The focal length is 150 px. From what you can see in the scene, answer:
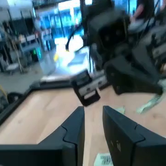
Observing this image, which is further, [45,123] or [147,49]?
[45,123]

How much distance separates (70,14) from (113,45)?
4.776 metres

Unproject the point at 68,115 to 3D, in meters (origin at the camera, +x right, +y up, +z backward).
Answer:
(-0.045, -0.100, -0.459)

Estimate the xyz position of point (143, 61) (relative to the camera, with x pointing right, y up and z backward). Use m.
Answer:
(0.078, 0.028, -0.196)

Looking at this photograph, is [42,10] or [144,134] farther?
[42,10]

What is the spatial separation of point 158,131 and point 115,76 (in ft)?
0.707

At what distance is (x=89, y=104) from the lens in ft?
0.791

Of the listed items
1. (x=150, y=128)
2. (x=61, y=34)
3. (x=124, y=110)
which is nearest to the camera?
(x=150, y=128)

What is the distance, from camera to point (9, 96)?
0.612m

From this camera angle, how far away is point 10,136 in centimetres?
40.7

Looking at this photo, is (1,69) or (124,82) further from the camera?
(1,69)

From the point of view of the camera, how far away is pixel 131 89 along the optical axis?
20.5 centimetres

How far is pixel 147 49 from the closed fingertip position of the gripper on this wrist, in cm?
15.0

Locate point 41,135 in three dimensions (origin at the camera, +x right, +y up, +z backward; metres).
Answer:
(-0.111, -0.141, -0.392)

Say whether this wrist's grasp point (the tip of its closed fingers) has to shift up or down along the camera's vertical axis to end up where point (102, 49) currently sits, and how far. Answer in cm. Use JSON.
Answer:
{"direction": "up", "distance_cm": 7.3}

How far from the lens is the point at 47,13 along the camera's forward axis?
455.3cm

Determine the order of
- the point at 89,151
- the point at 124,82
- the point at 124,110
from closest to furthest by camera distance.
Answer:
1. the point at 124,82
2. the point at 89,151
3. the point at 124,110

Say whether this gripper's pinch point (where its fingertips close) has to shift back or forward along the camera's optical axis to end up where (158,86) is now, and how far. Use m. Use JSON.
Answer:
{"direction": "forward", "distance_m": 0.052}

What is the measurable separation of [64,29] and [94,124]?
15.531 ft

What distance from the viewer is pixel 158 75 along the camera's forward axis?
171mm

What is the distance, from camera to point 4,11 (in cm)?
431.7

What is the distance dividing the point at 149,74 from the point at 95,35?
0.101 meters

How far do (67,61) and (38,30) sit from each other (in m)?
1.587

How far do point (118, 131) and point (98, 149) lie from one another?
27.7cm

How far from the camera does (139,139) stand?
2.39 inches

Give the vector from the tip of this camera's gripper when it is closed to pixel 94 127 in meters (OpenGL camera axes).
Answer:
(0.023, -0.096, -0.283)

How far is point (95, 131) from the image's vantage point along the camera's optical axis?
14.83 inches
